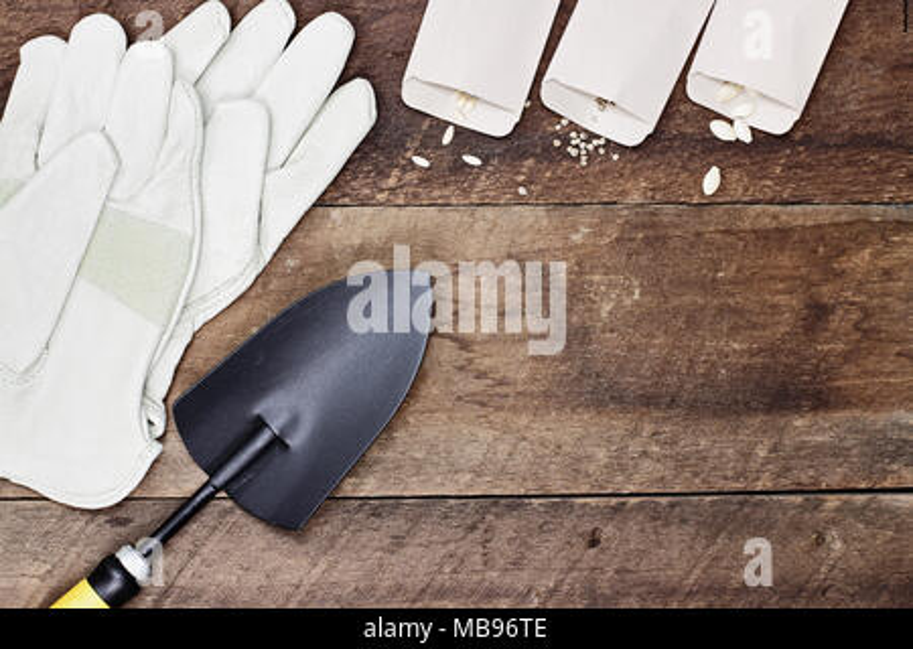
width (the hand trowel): 0.083 metres
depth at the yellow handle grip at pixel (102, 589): 0.731 metres
